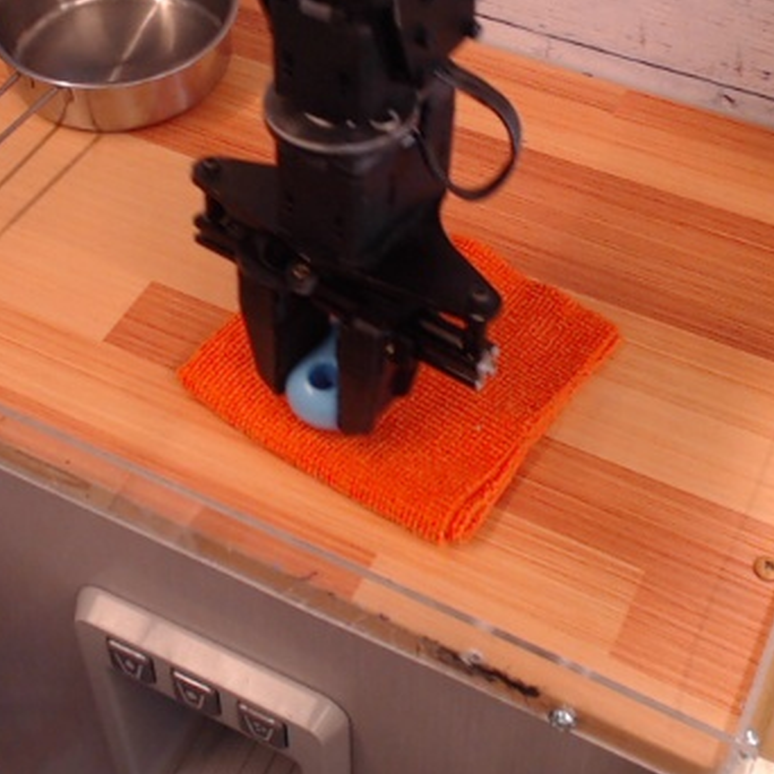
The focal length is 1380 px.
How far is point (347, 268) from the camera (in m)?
0.37
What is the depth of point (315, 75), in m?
0.34
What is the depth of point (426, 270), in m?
0.37
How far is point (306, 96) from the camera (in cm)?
34.1
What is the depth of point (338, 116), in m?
0.34
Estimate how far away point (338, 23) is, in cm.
32.1
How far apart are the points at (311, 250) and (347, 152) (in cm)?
4.5
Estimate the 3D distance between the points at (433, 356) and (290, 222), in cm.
5.4
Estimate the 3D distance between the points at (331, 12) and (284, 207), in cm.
7.0
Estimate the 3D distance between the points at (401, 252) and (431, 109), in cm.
4.0
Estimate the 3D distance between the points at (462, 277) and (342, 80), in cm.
6.8
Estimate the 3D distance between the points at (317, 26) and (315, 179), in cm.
4.8
